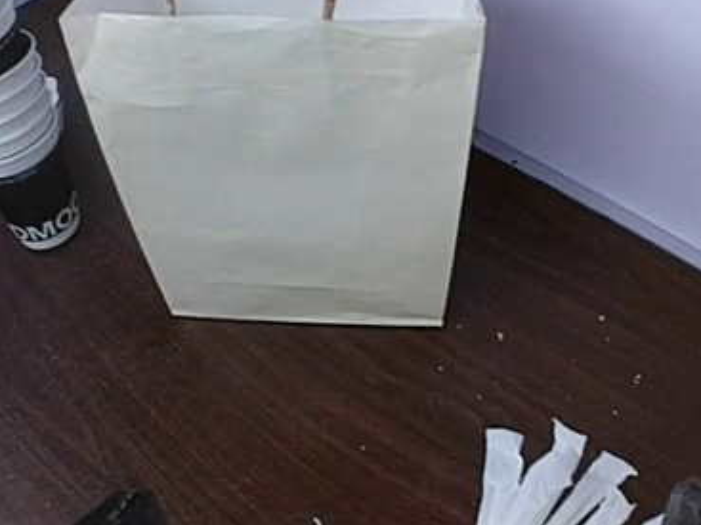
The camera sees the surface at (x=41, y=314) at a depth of 19.8 inches.
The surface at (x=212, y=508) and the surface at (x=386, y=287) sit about 7.7 inches from each other.
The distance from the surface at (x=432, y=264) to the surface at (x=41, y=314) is 12.8 inches.
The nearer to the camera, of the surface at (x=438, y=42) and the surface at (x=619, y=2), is the surface at (x=438, y=42).
